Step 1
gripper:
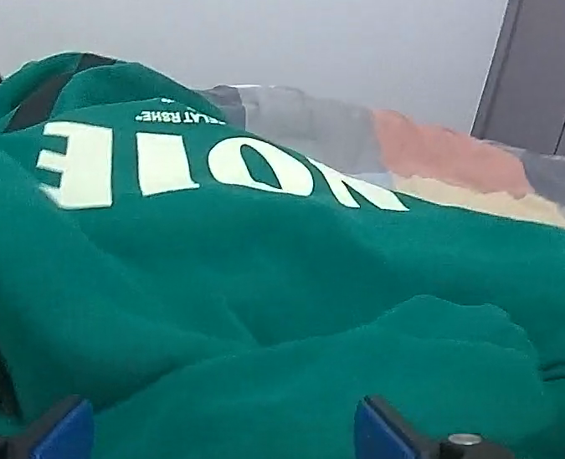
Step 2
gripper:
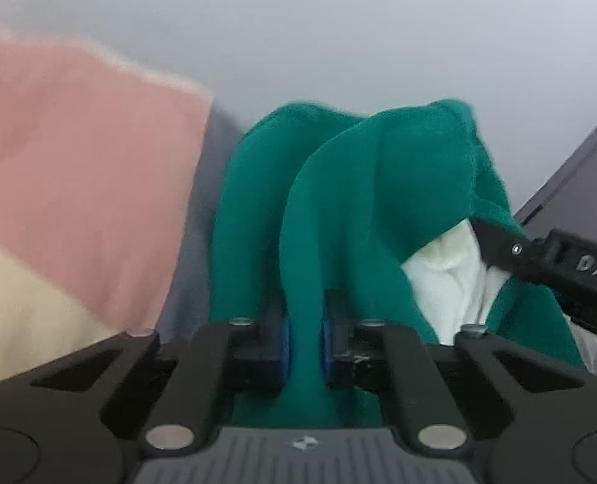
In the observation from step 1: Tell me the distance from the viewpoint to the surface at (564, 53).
approx. 1.86 meters
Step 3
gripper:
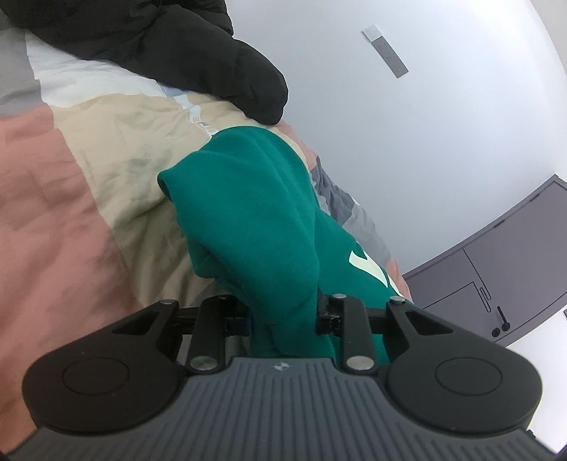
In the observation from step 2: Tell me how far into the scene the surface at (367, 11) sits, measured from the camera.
approx. 1.19 meters
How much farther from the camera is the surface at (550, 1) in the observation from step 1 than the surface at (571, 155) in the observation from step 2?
0.29 meters
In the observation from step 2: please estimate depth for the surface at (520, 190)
approx. 1.75 meters
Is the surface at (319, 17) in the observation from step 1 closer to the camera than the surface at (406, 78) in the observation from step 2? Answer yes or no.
no
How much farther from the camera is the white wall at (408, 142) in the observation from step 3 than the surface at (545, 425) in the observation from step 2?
1.52 meters
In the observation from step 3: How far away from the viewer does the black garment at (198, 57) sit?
approx. 0.34 meters
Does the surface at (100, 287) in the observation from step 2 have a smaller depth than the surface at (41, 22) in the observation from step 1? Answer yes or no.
yes
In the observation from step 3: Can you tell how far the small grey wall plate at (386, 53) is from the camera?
approx. 1.33 meters
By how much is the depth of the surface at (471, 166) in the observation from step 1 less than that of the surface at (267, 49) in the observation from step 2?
0.47 meters
